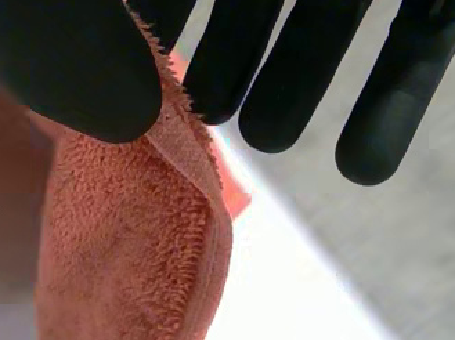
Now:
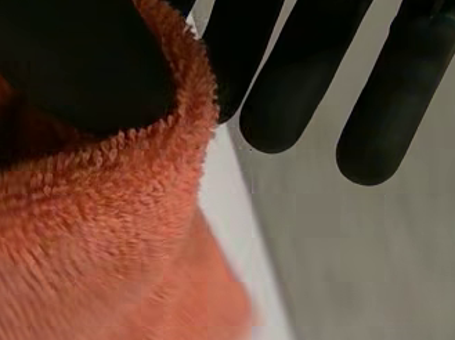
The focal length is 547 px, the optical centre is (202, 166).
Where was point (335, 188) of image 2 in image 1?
hidden
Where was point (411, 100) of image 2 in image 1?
on the gripper
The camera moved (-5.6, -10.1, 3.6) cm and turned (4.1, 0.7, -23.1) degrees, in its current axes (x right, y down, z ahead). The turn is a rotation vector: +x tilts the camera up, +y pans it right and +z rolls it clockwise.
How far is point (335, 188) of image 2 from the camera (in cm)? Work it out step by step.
In image 1: hidden, so can't triangulate
Estimated depth ≈ 63.3 cm
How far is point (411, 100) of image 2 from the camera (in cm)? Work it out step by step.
In image 1: it moves with the camera, so can't triangulate
Estimated depth ≈ 11.8 cm
